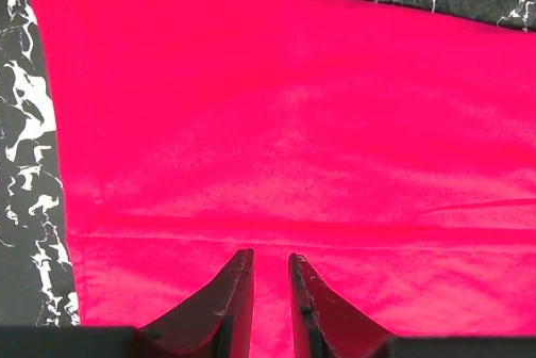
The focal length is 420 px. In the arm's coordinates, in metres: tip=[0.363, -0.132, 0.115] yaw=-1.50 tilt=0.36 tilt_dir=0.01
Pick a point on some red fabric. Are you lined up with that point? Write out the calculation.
Red fabric: pixel (428, 153)
Going straight down, the gripper lands at: (269, 156)
Offset right in the image ≈ 0.089 m
Offset up in the image ≈ 0.004 m
Image right, in the arm's axes = (cos(yaw), sin(yaw)) = (cos(-1.50), sin(-1.50)) = (0.071, -0.997)
Image up, in the arm's axes = (-sin(yaw), cos(yaw)) = (0.997, 0.071)
Move = offset right · image right + offset up · image up = 0.089 · (0.071, -0.997) + 0.004 · (0.997, 0.071) = (0.010, -0.088) m
New position = tip + move = (0.363, -0.132) + (0.010, -0.088) = (0.373, -0.220) m
Distance to move = √(0.010² + (-0.088)²) = 0.089 m
Lined up (within 0.02 m)? 0.089 ≥ 0.02, so no
